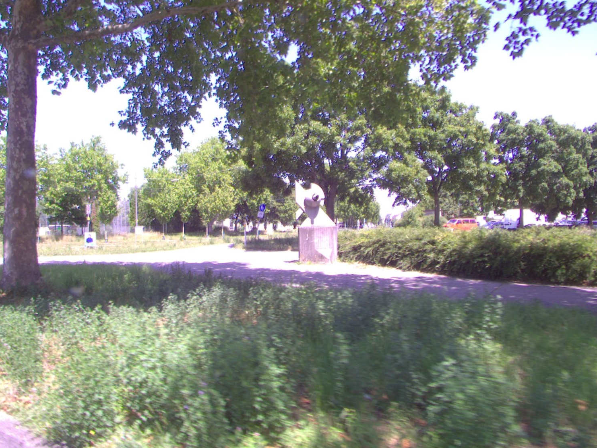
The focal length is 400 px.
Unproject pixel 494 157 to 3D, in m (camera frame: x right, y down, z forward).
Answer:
(15.50, -5.05, 32.50)

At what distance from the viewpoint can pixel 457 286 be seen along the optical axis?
31.7ft

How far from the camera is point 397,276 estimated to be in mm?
11818

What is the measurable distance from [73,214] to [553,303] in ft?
214

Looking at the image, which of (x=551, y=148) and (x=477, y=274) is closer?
(x=477, y=274)

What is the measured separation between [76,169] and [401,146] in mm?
47287

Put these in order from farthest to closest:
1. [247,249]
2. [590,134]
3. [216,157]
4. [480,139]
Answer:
[216,157] > [590,134] > [480,139] > [247,249]

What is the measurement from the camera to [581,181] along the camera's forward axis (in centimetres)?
2984

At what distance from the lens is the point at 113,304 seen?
7251mm

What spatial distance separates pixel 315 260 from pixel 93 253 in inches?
599

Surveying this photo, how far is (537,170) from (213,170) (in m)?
43.6

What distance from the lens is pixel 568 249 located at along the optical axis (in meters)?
9.70

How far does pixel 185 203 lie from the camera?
40.3 meters

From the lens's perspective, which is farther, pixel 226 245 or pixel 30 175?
pixel 226 245

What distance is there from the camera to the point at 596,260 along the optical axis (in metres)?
9.39

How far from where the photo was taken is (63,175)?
50756 millimetres

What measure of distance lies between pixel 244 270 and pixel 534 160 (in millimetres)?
32009

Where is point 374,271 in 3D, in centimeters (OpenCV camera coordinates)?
(244, 150, 1295)

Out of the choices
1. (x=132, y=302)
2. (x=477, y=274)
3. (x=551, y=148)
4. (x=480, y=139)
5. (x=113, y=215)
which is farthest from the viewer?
(x=113, y=215)

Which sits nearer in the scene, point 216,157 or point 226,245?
point 226,245

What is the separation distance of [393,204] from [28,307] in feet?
96.0

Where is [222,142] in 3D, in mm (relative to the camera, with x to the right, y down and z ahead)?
(-1610, -1652, 8301)

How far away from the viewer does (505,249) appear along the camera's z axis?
10.6m
